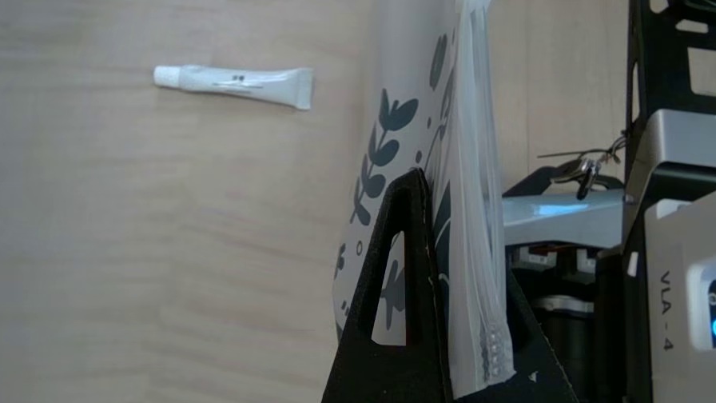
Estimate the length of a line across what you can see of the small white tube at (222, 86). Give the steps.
True span ≈ 7.5 cm
Edges: (155, 84), (311, 89)
Span in pixels = √((311 − 155)² + (89 − 84)²) = 156 px
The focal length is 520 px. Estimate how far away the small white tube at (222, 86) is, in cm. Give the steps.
Depth = focal length × true span ÷ span in pixels = 520 × 7.5 ÷ 156 = 25.0 cm
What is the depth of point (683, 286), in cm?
38.5
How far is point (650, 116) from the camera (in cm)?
46.5
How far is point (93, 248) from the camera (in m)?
0.23
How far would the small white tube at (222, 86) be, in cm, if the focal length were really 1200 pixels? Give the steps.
Depth = focal length × true span ÷ span in pixels = 1200 × 7.5 ÷ 156 = 57.7 cm
